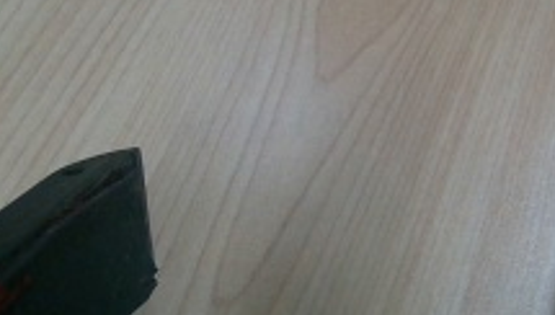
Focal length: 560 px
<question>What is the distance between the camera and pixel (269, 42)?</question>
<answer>14.7 cm</answer>
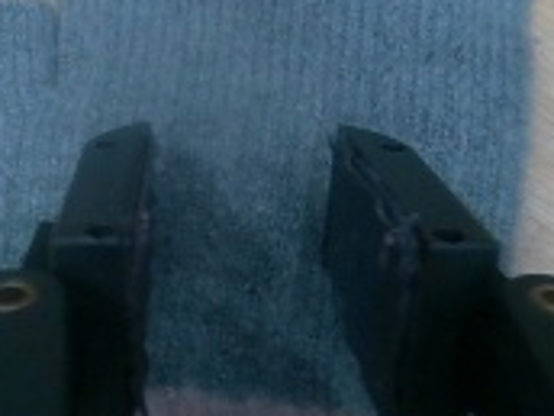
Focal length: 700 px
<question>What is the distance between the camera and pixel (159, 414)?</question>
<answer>10.6 cm</answer>
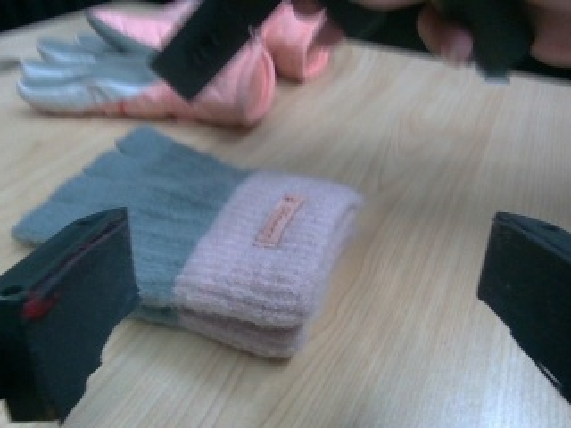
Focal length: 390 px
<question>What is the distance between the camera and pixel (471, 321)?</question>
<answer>16.7 cm</answer>
